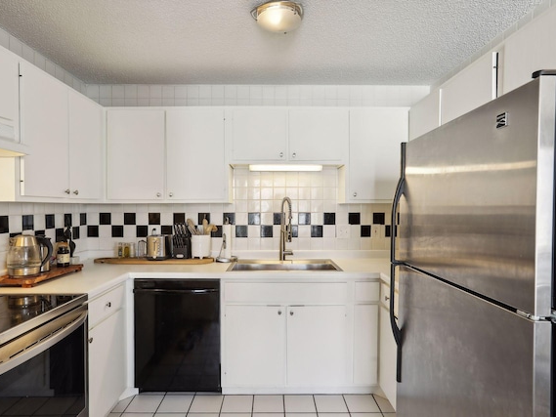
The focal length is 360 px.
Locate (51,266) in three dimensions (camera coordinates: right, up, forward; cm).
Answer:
(-152, -39, 239)

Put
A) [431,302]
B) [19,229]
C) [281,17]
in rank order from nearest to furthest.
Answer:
[431,302]
[281,17]
[19,229]

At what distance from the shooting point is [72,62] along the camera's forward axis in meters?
2.58

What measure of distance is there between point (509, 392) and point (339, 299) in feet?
5.26

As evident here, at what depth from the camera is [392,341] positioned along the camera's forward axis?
2.22 metres

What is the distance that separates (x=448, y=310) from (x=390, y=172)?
1808 millimetres

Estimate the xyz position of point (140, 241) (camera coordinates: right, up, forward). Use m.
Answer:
(-1.14, -0.27, 2.95)

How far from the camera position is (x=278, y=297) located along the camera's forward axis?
2.48 metres

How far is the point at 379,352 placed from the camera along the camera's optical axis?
248cm

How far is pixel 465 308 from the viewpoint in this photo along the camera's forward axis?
3.51 feet

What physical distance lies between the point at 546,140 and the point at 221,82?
8.58 feet

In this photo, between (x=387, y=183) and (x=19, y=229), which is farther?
(x=387, y=183)

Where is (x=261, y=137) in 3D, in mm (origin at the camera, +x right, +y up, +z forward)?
(-129, 551, 2794)

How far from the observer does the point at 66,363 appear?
1729mm

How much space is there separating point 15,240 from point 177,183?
3.63ft

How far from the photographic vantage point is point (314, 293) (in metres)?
2.48

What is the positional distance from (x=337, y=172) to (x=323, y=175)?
4.7 inches

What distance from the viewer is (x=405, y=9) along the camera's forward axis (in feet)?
6.29

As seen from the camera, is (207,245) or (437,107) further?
(207,245)

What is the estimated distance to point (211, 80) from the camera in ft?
9.73

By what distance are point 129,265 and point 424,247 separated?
2.21m

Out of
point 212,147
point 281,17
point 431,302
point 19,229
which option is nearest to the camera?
point 431,302

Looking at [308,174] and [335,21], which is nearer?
[335,21]
